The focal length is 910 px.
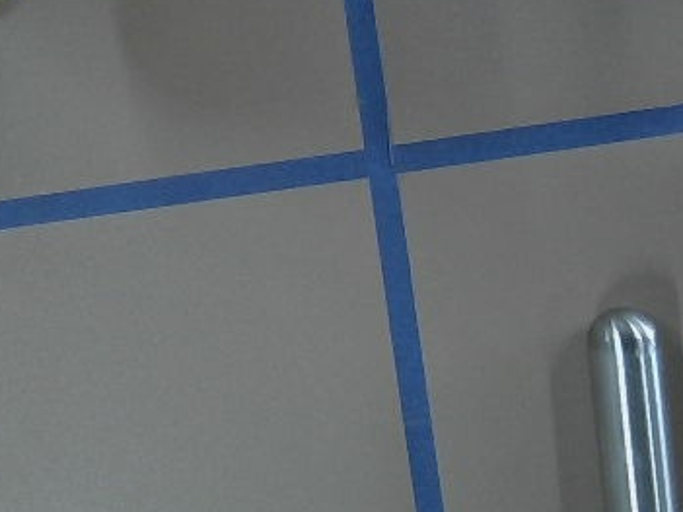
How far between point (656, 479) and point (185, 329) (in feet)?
0.56

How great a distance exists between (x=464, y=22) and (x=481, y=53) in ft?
0.04

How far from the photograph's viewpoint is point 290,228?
0.31 metres

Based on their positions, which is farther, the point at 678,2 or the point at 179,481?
the point at 179,481

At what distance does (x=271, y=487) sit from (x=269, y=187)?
4.19 inches

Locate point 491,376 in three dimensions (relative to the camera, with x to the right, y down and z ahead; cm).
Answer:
(5.3, 4.2, 31.8)

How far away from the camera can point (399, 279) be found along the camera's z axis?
0.32 m

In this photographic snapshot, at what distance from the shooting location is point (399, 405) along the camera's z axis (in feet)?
1.05

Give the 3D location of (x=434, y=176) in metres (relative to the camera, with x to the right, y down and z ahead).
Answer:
(0.032, -0.027, 0.310)

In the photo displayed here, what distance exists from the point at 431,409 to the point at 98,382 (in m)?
0.12

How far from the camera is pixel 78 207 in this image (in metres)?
0.32

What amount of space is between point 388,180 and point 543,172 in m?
0.05

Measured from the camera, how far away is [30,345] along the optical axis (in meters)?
0.32

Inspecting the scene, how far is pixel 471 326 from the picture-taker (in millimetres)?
316

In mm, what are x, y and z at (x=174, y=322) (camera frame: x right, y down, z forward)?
(-58, 23, 319)

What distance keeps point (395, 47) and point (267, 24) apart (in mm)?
44

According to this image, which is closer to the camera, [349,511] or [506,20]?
[506,20]

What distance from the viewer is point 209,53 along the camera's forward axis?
0.31 metres

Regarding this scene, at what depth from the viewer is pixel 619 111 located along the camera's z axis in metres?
0.31

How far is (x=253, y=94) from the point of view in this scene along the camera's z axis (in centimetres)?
30.9
